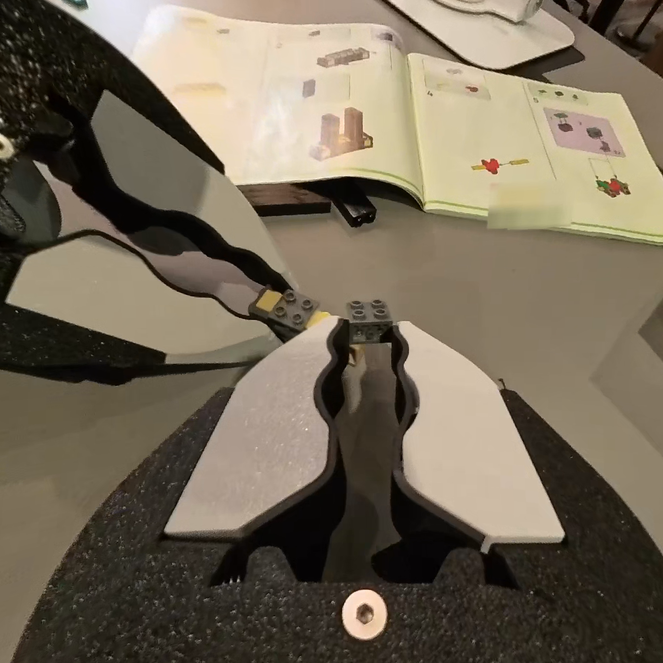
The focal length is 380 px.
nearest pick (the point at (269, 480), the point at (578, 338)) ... The point at (269, 480)
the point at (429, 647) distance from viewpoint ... 4.3 cm
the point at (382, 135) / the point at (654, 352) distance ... 20.4 cm
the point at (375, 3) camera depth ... 35.9 cm
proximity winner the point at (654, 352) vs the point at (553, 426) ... The point at (553, 426)
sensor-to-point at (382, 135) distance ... 23.7 cm
